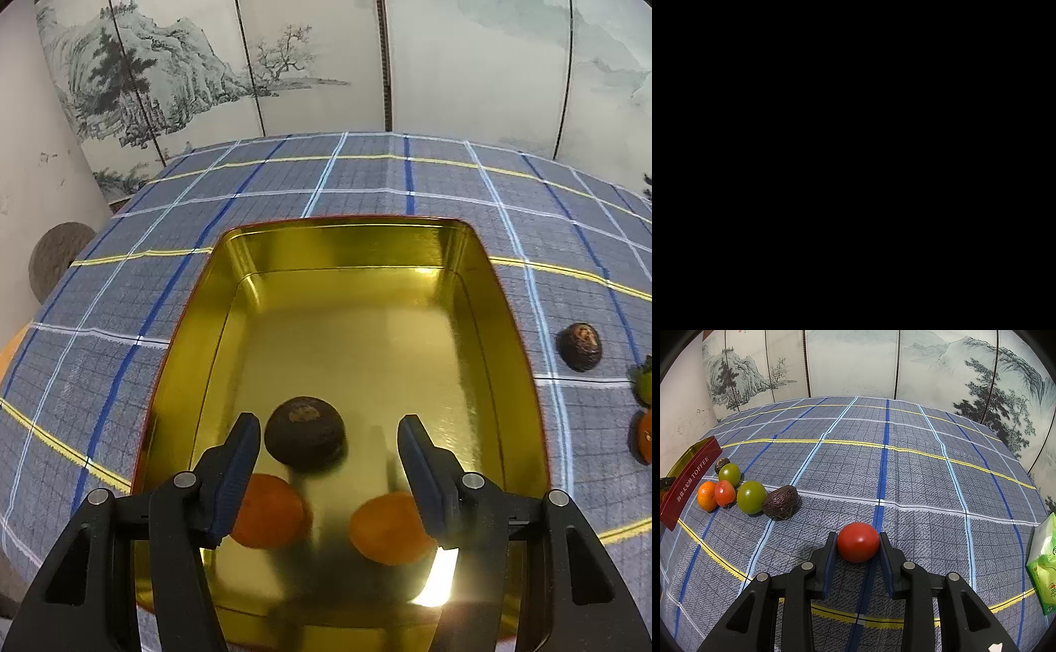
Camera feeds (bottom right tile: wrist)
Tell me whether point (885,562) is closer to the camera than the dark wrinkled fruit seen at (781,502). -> Yep
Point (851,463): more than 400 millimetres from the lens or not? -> Nope
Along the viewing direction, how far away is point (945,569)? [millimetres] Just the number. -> 106
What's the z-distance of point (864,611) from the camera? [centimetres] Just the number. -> 8.9
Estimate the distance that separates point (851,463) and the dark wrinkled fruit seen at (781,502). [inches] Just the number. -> 4.2
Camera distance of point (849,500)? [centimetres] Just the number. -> 15.7
